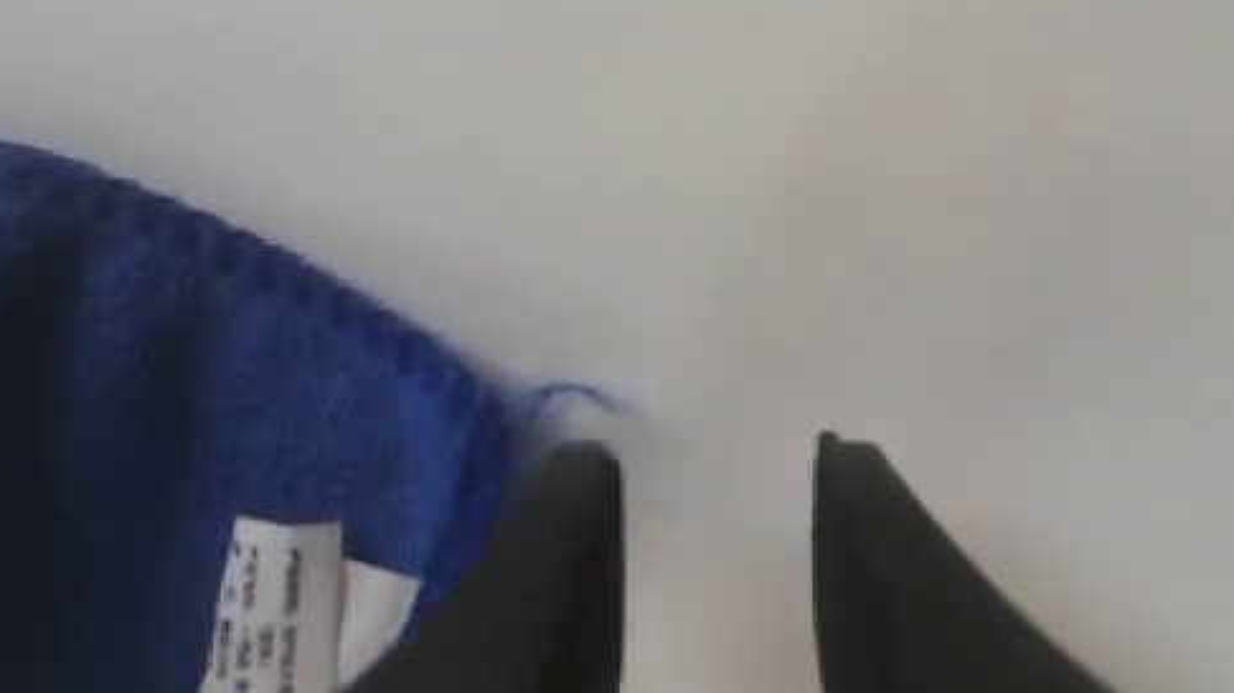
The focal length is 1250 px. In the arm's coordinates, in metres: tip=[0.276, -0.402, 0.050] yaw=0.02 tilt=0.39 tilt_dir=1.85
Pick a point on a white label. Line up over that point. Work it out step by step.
White label: at (272, 661)
Going straight down, the gripper lands at: (739, 468)
Gap right in the image ≈ -0.053 m
Gap up in the image ≈ -0.021 m
Image right, in the arm's axes = (cos(yaw), sin(yaw)) = (cos(0.02), sin(0.02)) = (1.000, 0.020)
Image up, in the arm's axes = (-sin(yaw), cos(yaw)) = (-0.020, 1.000)
Move = gap right × image right + gap up × image up = -0.053 × (1.000, 0.020) + (-0.021) × (-0.020, 1.000) = (-0.053, -0.022) m
Target = tip + move = (0.276, -0.402) + (-0.053, -0.022) = (0.223, -0.424) m
Distance to move = √((-0.053)² + (-0.022)²) = 0.057 m
Lined up to begin with (within 0.02 m)? 0.057 ≥ 0.02, so no
